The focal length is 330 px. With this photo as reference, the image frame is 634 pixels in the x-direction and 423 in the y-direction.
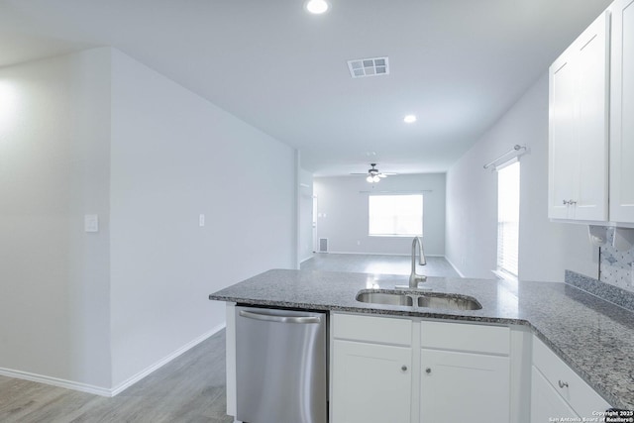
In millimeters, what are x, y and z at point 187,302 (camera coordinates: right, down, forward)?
(-1259, 887, 3195)

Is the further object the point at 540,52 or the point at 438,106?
the point at 438,106

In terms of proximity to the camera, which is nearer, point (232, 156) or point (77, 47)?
point (77, 47)

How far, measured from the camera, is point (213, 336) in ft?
11.7

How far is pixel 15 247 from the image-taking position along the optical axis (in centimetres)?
262

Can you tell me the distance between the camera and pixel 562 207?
1745 millimetres

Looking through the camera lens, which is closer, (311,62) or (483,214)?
(311,62)

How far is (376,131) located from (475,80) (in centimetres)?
188

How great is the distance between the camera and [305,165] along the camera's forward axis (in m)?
8.13

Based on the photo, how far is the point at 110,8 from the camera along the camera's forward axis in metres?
1.89

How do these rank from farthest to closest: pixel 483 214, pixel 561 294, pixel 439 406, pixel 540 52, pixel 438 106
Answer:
pixel 483 214
pixel 438 106
pixel 540 52
pixel 561 294
pixel 439 406

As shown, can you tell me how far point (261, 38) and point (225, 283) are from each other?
2669mm

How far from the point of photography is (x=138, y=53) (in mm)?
2461

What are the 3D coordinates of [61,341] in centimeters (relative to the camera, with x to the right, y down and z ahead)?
(-194, 99, 250)

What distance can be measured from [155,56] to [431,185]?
29.0 ft

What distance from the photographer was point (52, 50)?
2.39m

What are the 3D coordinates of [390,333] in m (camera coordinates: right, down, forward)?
(0.38, 0.63, 1.69)

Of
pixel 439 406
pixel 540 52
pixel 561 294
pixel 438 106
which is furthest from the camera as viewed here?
pixel 438 106

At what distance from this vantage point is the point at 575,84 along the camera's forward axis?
162cm

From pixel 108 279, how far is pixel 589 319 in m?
2.90

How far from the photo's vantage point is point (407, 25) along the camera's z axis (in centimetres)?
204

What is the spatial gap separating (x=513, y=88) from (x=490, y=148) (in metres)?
1.56

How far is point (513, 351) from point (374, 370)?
670mm
